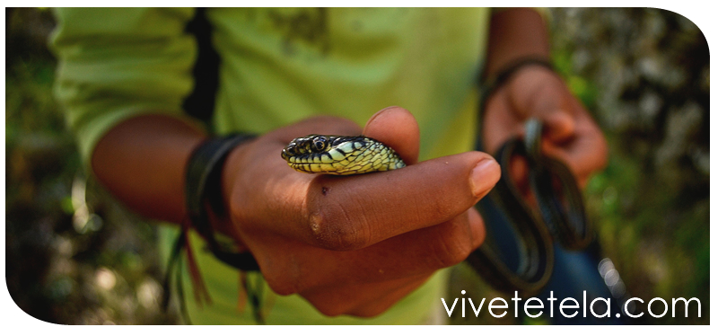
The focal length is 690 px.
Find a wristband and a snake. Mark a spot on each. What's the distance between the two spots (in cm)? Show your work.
Wristband: at (200, 216), depth ≈ 22.8 cm
Snake: at (497, 202), depth ≈ 26.9 cm
Offset in the image plane ≈ 10.7 cm
Depth offset = 26.9 - 22.8 = 4.1 cm
Total distance = sqrt(offset in the image plane^2 + depth offset^2) = sqrt(10.7^2 + 4.1^2) = 11.5 cm
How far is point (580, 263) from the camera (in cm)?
39.5
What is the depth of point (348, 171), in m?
0.190
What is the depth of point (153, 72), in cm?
27.6
